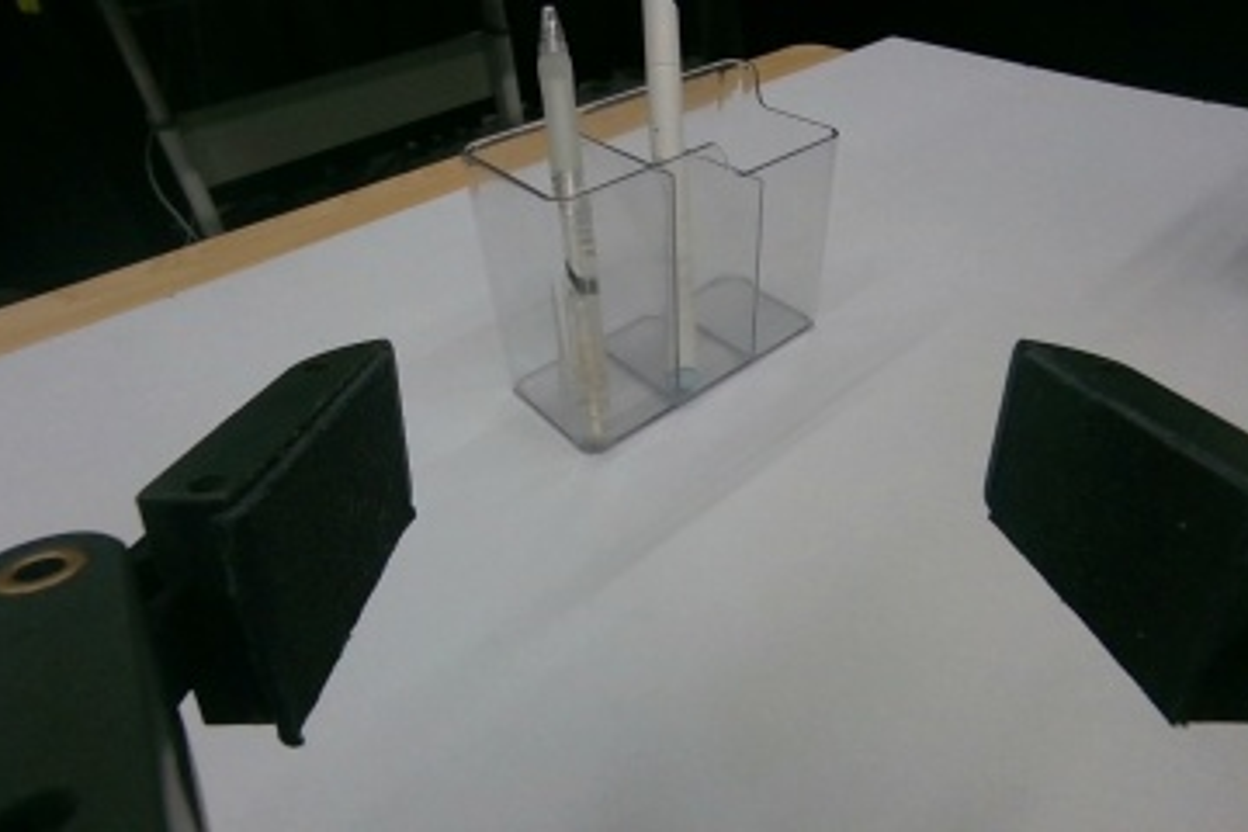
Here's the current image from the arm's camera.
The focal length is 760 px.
Q1. Is the width of the holder near (622, 351) shorter than 7.8 centimetres? Write 1 for yes and 0 for no.
A1. 0

Q2. The holder near (622, 351) needs to end up where the white pen near (577, 289) is; how far left/right, up/down and forward/back should it go by the camera's axes?
A2. 1.3 centimetres to the left; 1.7 centimetres up; 2.5 centimetres back

